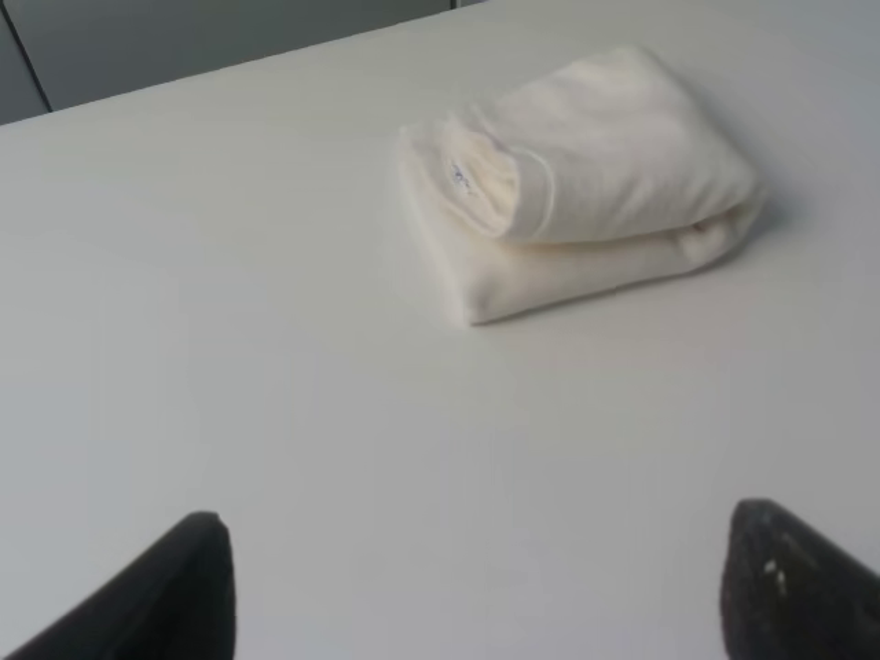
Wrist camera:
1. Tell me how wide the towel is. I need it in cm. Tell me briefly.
The true width of the towel is 18.1 cm.
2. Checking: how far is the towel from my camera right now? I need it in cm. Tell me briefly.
The estimated depth of the towel from the camera is 44.8 cm.
